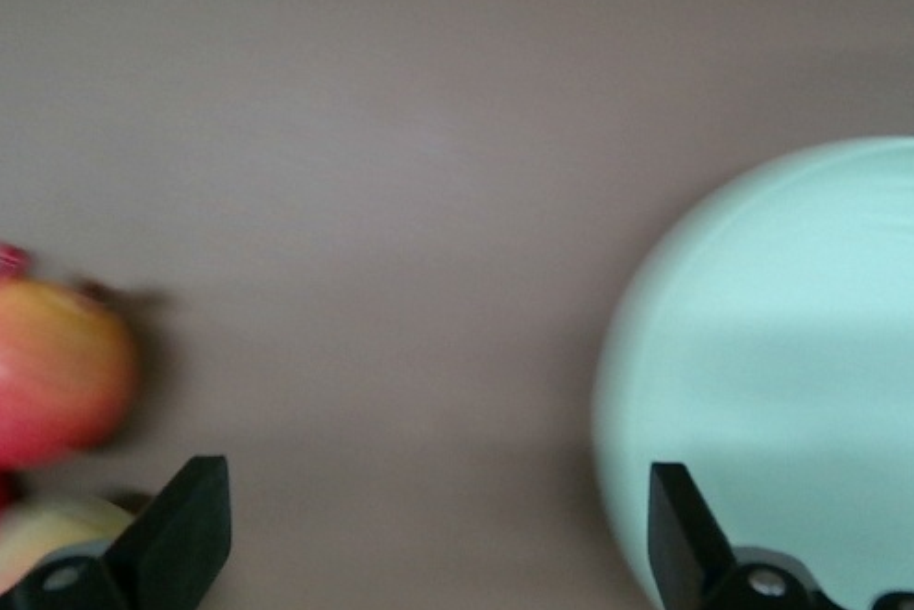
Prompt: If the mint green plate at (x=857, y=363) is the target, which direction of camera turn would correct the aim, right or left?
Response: right

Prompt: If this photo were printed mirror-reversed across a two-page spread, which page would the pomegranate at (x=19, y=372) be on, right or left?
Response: right

